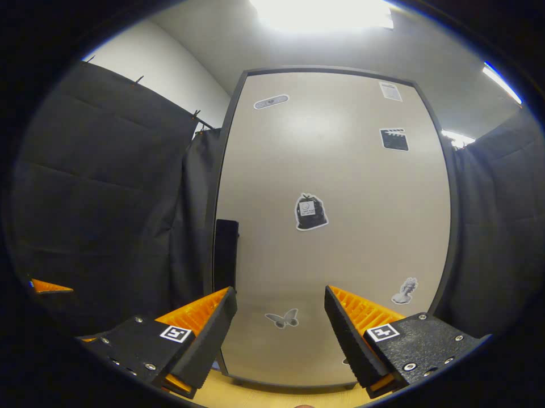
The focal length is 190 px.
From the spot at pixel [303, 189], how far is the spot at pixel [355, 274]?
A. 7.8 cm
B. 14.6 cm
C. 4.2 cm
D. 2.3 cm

B. 14.6 cm

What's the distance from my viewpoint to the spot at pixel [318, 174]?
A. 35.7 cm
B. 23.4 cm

B. 23.4 cm

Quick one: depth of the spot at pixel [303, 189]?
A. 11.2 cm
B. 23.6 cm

B. 23.6 cm

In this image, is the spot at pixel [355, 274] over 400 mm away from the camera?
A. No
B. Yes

A. No

